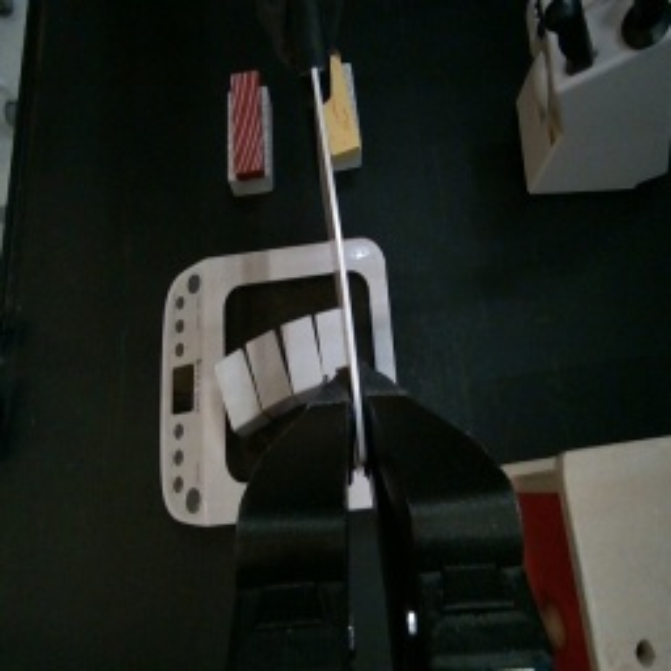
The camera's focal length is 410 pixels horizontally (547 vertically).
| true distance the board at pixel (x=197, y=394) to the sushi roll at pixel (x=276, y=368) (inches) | 3.2 |
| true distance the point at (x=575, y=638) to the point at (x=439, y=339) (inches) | 7.1 |
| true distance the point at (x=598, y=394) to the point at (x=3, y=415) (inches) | 19.9 |
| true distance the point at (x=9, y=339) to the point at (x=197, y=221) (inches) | 7.4 |
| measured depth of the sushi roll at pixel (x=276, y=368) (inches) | 11.2 |
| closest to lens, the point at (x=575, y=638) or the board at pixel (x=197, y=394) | point at (x=575, y=638) |
